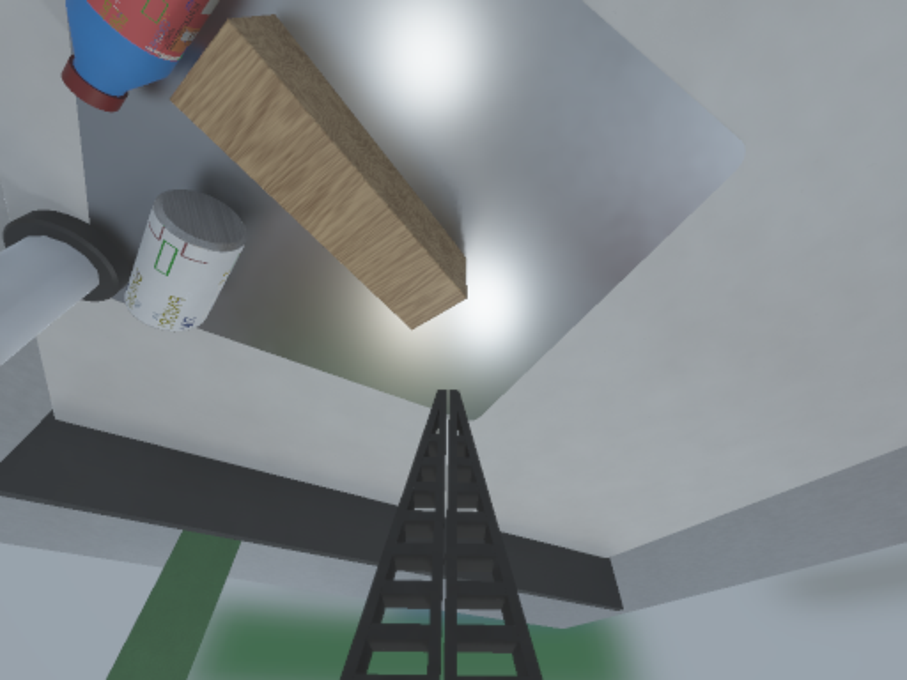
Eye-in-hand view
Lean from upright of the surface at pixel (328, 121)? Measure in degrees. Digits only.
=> 1
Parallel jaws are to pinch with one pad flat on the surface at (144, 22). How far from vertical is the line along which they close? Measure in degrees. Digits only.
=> 30
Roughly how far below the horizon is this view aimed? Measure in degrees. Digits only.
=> 47
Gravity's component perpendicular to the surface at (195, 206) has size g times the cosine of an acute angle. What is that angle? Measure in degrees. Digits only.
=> 90
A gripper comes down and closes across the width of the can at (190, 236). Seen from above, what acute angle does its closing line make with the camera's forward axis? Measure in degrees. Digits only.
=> 49
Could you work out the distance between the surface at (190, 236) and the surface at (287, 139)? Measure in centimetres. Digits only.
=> 12.0
